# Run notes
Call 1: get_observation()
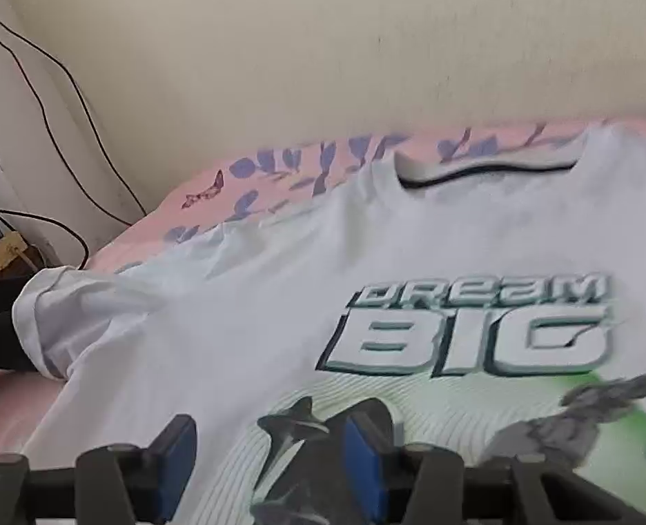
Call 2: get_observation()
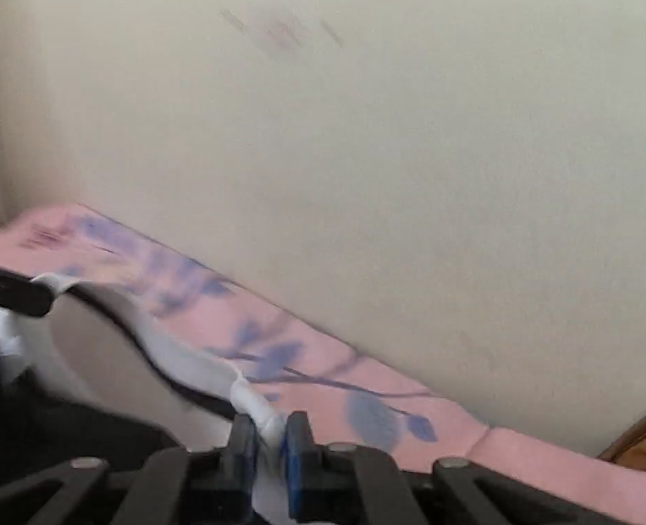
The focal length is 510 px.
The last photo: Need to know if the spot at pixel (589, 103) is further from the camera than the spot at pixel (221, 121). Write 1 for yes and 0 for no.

0

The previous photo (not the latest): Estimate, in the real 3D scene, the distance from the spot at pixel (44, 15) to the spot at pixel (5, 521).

700mm.

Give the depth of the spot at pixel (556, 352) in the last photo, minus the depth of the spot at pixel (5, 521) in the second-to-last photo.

170mm.

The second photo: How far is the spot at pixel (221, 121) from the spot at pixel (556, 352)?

237mm.

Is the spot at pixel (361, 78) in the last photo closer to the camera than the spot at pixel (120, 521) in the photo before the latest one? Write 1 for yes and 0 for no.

0

